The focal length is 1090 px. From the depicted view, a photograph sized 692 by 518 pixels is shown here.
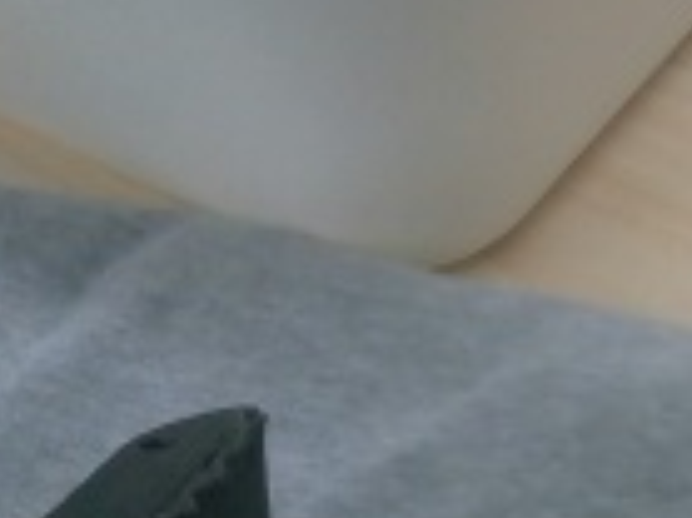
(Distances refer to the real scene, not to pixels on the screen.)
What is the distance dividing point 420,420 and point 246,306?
0.040 meters

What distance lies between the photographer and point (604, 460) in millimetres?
150

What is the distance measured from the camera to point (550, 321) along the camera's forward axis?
0.576 feet

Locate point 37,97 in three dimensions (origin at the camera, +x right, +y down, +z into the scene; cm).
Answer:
(-5.8, -3.1, 23.2)

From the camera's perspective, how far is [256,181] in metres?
0.199

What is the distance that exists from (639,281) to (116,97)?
0.099 meters

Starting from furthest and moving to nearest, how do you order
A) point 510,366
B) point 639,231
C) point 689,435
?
1. point 639,231
2. point 510,366
3. point 689,435

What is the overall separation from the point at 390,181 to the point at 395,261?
0.017 m

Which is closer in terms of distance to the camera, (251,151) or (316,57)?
(316,57)

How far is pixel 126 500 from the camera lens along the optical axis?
3.13 inches

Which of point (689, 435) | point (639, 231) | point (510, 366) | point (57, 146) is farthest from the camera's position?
point (57, 146)

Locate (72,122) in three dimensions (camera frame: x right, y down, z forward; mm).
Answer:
(-52, -26, 233)

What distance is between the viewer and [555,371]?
16.5 cm

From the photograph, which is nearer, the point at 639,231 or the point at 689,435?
the point at 689,435

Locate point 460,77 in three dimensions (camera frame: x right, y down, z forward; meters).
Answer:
(0.018, -0.028, 0.172)

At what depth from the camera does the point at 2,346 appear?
7.88 inches

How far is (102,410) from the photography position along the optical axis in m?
0.184

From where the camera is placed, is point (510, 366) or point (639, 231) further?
point (639, 231)

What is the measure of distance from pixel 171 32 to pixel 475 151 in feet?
0.165

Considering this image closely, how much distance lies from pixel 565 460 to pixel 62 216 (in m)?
0.110

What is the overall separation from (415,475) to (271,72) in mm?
64

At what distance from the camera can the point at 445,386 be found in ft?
0.558

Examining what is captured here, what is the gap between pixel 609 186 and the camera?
0.703 feet
